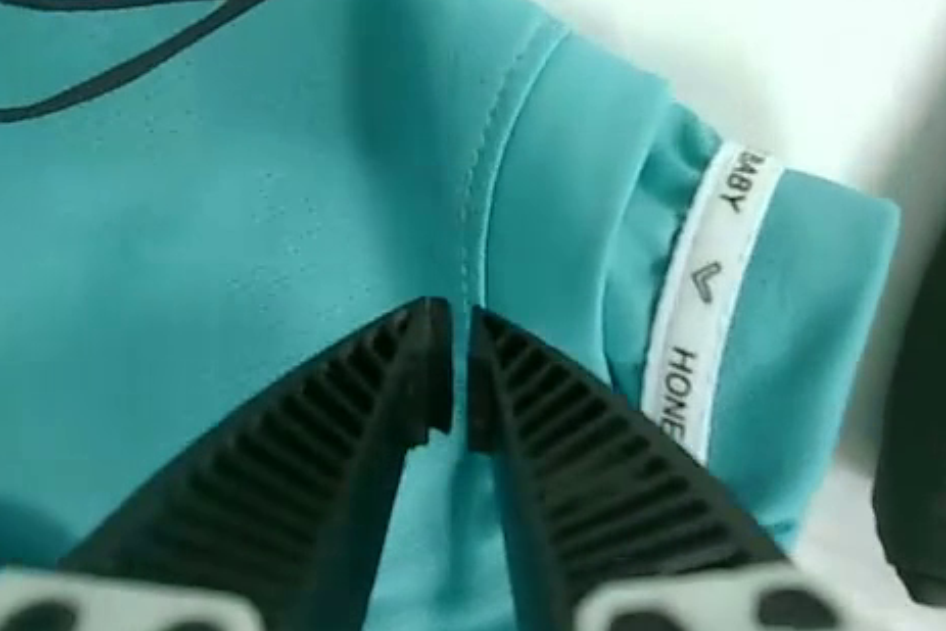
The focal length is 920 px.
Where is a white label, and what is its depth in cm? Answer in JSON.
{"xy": [722, 223], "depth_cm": 14.5}
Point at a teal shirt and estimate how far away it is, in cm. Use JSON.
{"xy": [178, 107], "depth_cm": 14.9}
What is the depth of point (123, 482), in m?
0.150
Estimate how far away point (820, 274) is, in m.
0.145
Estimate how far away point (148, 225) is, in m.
0.150
